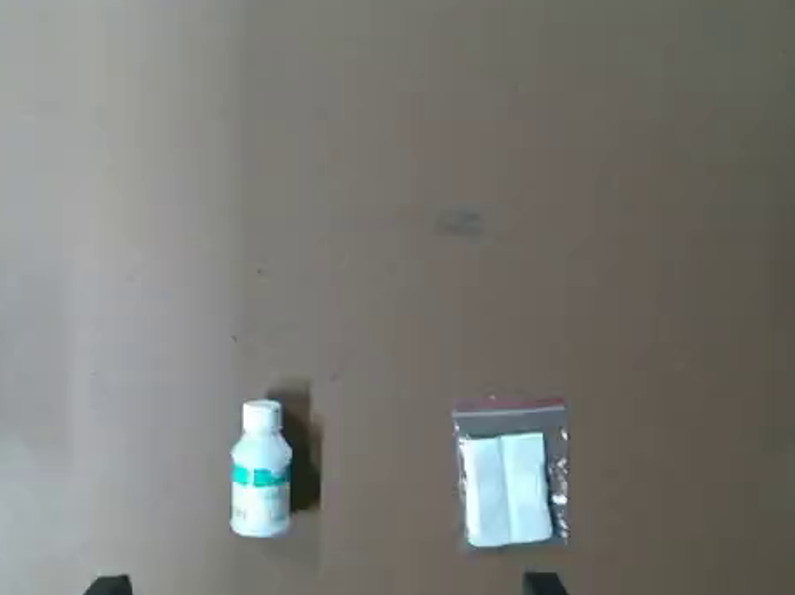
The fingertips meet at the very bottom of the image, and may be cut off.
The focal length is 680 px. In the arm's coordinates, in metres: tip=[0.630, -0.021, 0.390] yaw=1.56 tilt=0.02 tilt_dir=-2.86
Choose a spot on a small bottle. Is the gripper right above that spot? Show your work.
Small bottle: pixel (261, 454)
Where the gripper would land: (365, 369)
Error right in the picture ≈ -0.077 m
Error up in the picture ≈ -0.059 m
Picture right, in the arm's axes = (cos(yaw), sin(yaw)) = (cos(1.56), sin(1.56)) = (0.011, 1.000)
Picture up, in the arm's axes = (-sin(yaw), cos(yaw)) = (-1.000, 0.011)
Move = error right × picture right + error up × picture up = -0.077 × (0.011, 1.000) + (-0.059) × (-1.000, 0.011) = (0.058, -0.078) m
Target = tip + move = (0.630, -0.021) + (0.058, -0.078) = (0.688, -0.099) m
Length of the move = √(0.058² + (-0.078)²) = 0.097 m
Lined up (within 0.02 m)? 0.097 ≥ 0.02, so no
